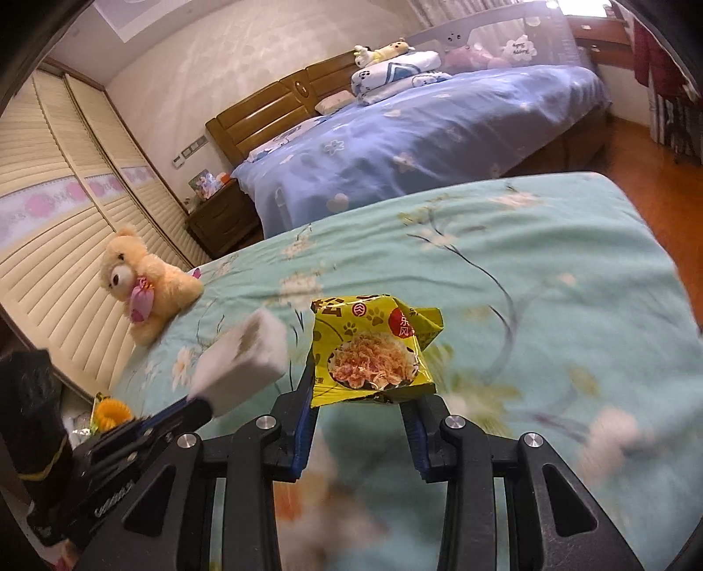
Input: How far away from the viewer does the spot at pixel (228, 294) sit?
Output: 0.342 meters
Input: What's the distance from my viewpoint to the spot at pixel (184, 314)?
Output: 0.389 meters
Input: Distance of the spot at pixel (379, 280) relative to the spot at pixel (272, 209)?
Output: 0.350 meters
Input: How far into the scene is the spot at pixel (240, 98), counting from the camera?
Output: 1.582 meters
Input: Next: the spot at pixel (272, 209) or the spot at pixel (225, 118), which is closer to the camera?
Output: The spot at pixel (272, 209)
